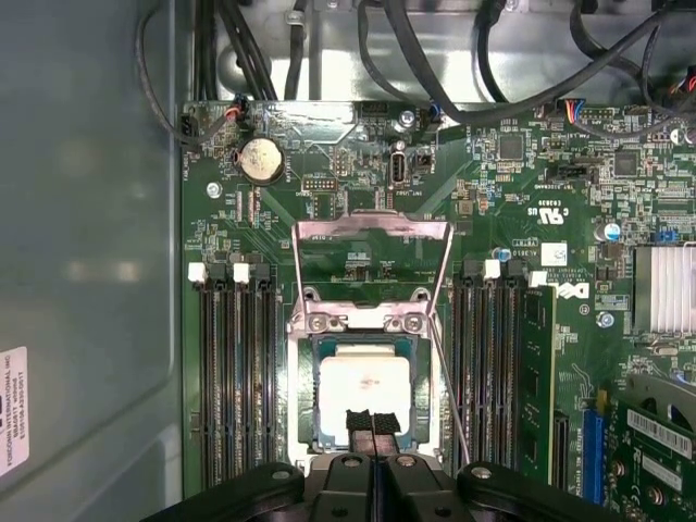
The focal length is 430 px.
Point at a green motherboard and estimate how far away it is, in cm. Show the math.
Location: (542, 212)
Opposite edges: (182, 296), (659, 305)
Span in the image = √((659 − 182)² + (305 − 296)²) = 477 px
True span ≈ 23.5 cm
Distance = focal length × true span / span in the image = 430 × 23.5 / 477 = 21.2 cm
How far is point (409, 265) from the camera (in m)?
0.216
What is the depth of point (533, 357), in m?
0.199
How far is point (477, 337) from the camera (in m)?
0.215
